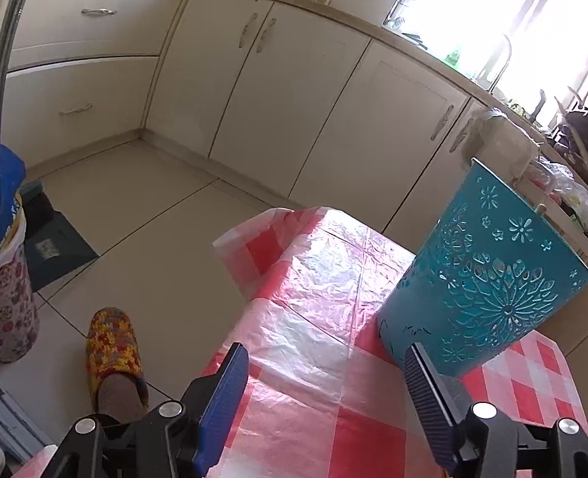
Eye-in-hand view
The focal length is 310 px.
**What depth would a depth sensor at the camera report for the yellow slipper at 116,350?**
~0.435m.

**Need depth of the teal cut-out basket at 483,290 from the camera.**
~0.169m.

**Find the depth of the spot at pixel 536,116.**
~1.064m.

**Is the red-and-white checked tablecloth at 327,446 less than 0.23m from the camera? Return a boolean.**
True

